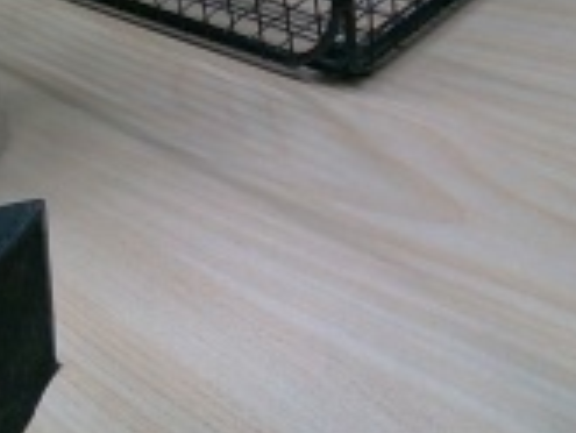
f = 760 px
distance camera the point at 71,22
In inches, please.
11.8 inches
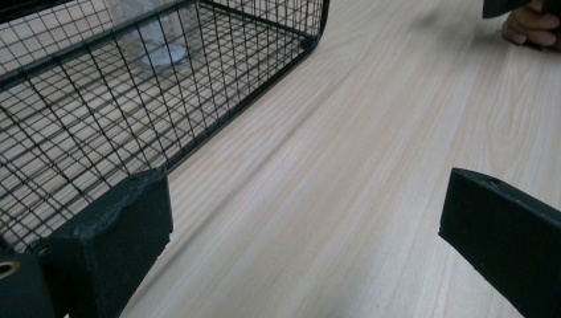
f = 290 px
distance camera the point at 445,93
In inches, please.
10.8 inches
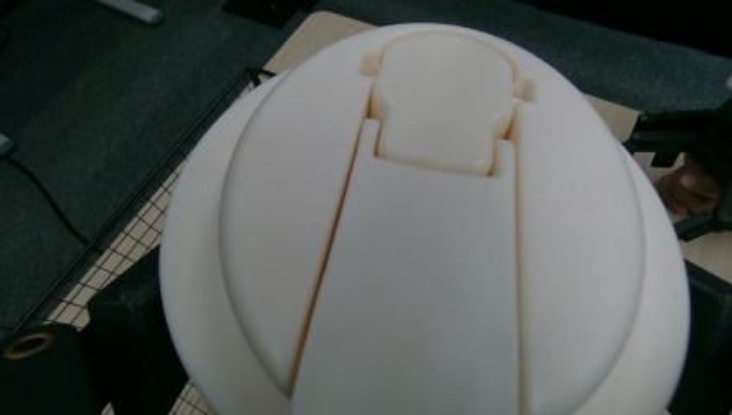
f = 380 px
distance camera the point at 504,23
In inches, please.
49.9 inches
